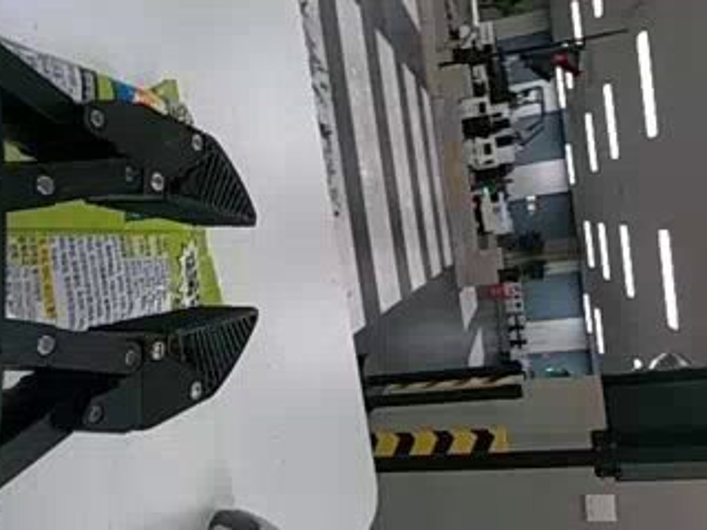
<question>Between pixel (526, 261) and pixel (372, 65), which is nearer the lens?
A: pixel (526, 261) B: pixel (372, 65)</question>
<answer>B</answer>
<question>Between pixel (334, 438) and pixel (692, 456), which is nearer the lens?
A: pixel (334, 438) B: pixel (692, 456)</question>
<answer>A</answer>
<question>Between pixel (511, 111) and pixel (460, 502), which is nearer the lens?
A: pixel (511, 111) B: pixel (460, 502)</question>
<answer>B</answer>
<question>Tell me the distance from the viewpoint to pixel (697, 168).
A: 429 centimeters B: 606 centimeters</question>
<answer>A</answer>
